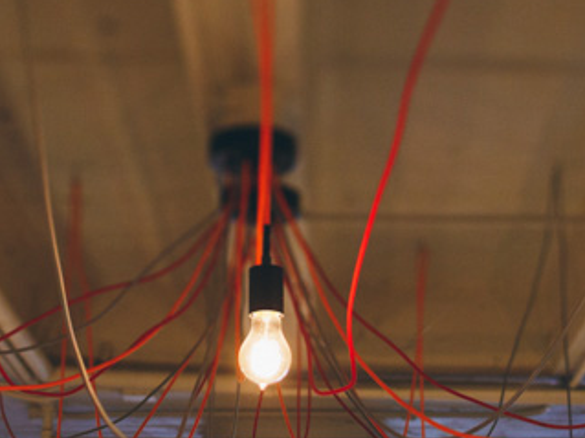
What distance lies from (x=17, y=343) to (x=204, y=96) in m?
2.59

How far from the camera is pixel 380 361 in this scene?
605 cm

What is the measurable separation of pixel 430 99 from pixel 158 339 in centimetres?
247

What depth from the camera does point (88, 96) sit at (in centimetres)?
377

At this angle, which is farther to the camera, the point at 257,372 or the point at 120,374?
the point at 120,374

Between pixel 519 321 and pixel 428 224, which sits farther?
pixel 519 321

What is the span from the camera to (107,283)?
5272 millimetres

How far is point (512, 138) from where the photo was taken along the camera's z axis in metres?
4.01

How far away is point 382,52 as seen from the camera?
3.49m

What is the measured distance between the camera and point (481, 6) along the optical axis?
3288 mm

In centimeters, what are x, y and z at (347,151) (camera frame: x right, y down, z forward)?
(19, -23, 405)

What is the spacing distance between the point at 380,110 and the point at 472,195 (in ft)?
2.43

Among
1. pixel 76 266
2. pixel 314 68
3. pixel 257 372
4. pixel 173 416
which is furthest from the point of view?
pixel 173 416

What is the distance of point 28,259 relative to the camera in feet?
16.5

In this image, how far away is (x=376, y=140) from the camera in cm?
399

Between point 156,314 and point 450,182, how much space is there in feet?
6.06

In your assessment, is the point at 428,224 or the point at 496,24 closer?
the point at 496,24

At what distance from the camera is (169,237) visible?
4.82 m

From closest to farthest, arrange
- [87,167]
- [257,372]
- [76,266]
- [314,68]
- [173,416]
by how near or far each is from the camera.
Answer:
1. [257,372]
2. [314,68]
3. [87,167]
4. [76,266]
5. [173,416]

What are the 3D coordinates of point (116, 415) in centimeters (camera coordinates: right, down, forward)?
(-91, 101, 605)

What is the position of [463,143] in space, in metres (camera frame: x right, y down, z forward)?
(0.58, -0.26, 4.04)

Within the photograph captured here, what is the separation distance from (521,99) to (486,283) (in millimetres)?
1675

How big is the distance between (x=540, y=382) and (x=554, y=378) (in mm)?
79
